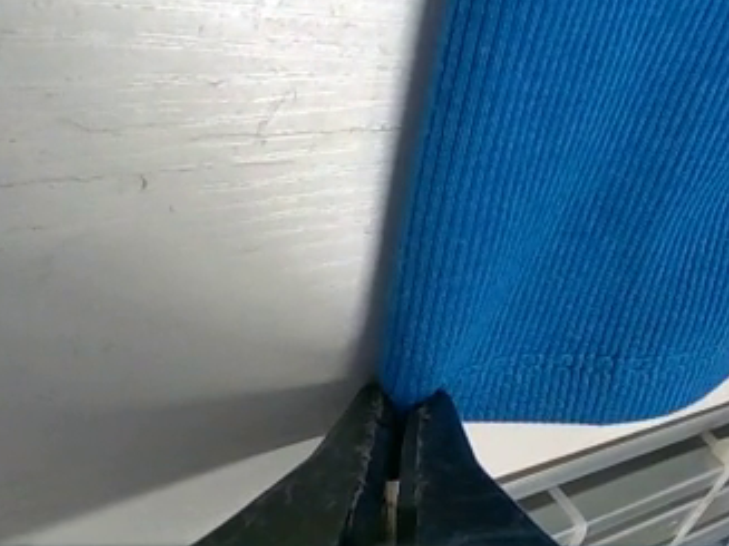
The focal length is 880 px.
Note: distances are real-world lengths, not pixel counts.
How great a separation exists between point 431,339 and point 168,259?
0.132 ft

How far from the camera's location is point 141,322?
0.373 feet

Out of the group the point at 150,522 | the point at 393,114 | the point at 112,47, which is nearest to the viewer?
the point at 112,47

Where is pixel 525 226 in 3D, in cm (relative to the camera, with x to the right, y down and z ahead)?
(2.2, -0.6, 12.1)

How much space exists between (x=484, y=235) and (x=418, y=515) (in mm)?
44

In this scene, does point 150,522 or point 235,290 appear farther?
point 150,522

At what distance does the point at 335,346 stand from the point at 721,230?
6.4cm

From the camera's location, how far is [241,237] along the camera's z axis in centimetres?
11.2

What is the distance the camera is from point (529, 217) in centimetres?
12.0

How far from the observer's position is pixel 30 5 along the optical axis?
82 mm

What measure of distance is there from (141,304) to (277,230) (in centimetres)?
1.9

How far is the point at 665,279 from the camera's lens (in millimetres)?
138

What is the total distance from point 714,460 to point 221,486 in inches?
7.66

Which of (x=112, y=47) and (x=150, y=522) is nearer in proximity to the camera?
(x=112, y=47)

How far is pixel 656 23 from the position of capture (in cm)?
10.8

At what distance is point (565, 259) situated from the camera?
13.0 cm

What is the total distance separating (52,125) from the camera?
0.298ft

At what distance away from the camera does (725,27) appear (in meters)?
0.112

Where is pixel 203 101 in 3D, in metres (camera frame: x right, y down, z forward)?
(-0.017, -0.018, 0.097)

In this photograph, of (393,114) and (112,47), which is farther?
(393,114)

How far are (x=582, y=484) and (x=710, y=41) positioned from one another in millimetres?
170

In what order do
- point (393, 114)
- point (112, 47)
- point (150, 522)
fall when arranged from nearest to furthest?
1. point (112, 47)
2. point (393, 114)
3. point (150, 522)

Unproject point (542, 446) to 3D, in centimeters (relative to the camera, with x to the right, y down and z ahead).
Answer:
(4.2, 4.1, 20.0)
